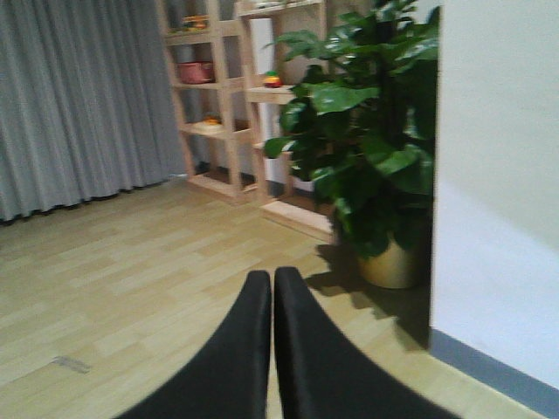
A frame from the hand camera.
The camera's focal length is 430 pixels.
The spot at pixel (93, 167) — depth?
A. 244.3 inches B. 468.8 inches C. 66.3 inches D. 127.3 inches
D

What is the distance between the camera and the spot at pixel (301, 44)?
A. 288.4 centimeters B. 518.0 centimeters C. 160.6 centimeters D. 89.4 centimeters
C

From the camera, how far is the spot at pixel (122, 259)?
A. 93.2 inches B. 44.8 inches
A

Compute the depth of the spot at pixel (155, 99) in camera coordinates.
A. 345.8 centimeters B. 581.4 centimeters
A

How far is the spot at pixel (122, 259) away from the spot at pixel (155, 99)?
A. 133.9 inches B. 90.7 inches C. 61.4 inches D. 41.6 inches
C

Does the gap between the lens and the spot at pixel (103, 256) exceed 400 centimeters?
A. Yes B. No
B

